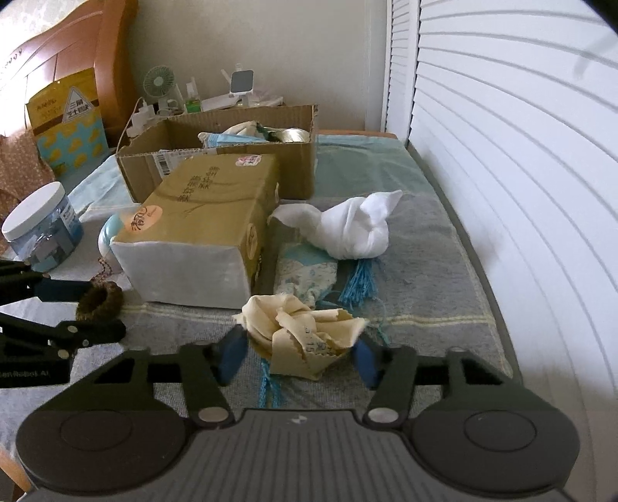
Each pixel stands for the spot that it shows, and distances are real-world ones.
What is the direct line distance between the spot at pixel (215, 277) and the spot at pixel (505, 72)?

~27.5 cm.

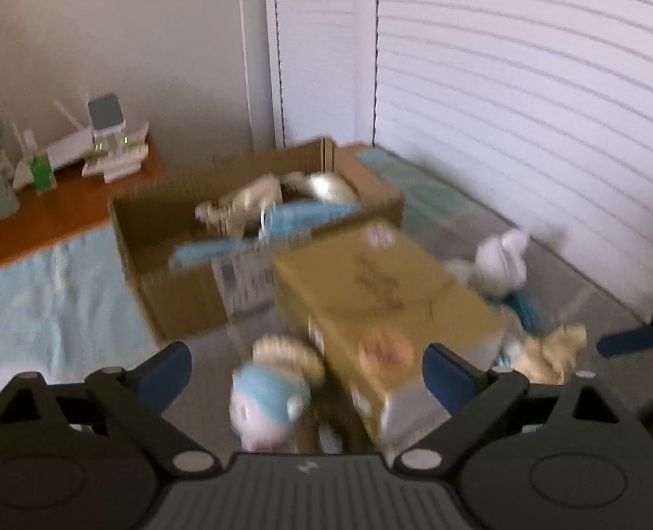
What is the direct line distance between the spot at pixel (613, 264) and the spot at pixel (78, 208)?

~73.9 cm.

